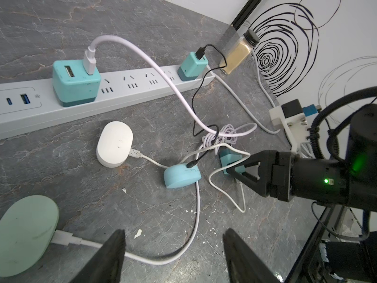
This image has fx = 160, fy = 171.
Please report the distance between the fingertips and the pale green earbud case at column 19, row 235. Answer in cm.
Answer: 13.9 centimeters
